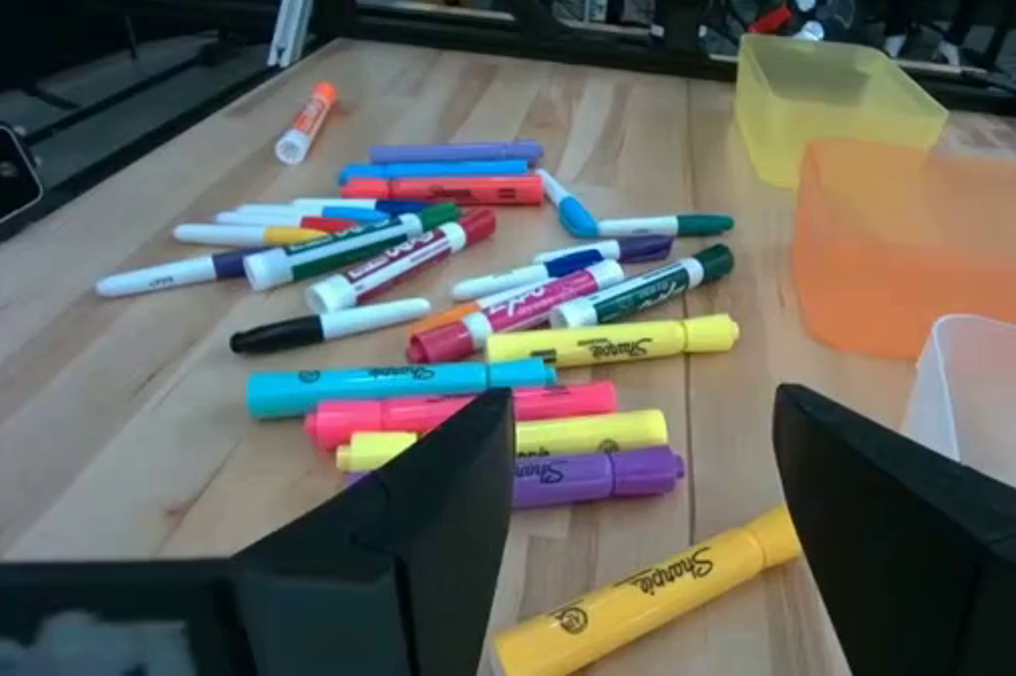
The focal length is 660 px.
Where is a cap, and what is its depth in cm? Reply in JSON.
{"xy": [646, 467], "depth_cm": 24.4}
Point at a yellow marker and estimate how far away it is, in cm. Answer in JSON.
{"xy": [556, 642], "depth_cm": 18.5}
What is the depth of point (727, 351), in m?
0.33
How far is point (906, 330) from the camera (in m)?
0.32
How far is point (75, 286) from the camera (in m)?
0.32
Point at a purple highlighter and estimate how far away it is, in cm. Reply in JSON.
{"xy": [526, 149], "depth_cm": 46.6}
